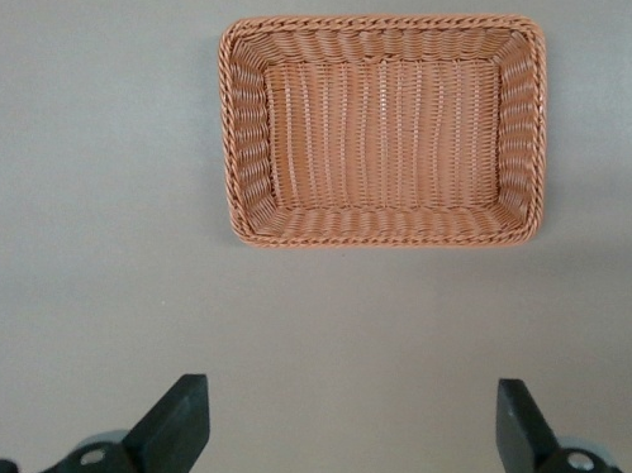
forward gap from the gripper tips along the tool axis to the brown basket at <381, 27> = 37.1 centimeters
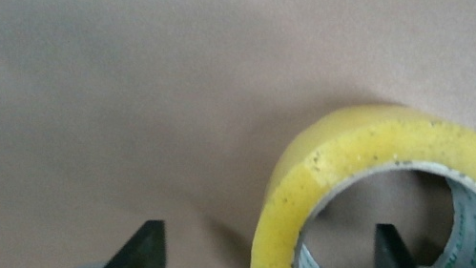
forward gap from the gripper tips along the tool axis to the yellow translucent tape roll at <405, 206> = 0.9 centimeters
